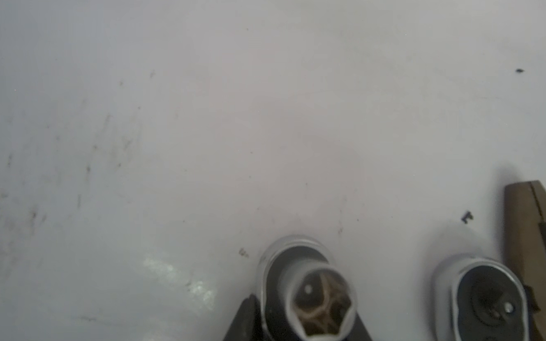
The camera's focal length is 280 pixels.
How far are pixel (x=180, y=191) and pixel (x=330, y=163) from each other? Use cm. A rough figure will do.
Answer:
6cm
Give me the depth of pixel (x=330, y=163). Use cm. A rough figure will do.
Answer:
11cm
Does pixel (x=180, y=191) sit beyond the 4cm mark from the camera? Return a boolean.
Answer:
True
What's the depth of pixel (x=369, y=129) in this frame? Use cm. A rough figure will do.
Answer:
11cm
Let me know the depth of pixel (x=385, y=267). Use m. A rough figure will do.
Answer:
0.10m
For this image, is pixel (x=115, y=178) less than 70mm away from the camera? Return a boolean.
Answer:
False
